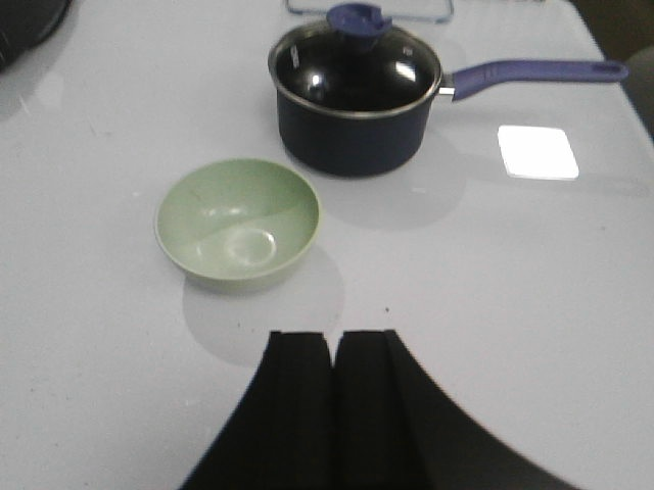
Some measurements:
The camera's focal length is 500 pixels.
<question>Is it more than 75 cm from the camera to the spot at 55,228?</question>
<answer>No.</answer>
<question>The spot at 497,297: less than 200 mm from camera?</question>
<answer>No.</answer>
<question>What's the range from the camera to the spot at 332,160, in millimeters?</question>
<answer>506 mm.</answer>
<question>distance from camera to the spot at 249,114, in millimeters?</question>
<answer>581 mm.</answer>
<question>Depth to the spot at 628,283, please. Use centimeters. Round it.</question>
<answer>46 cm.</answer>
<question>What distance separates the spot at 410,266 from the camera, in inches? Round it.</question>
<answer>18 in.</answer>
